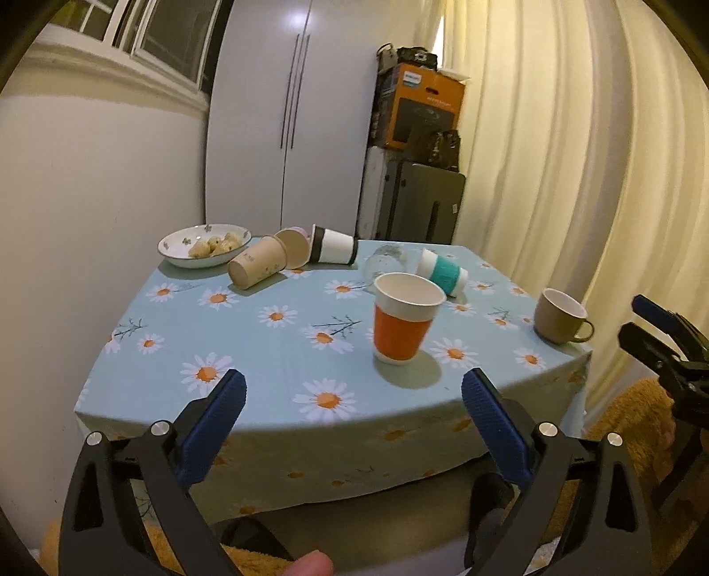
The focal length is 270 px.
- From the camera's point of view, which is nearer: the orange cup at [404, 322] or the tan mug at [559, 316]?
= orange cup
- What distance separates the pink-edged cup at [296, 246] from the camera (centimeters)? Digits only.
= 47.8
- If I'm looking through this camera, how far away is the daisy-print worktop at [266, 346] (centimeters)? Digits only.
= 31.1
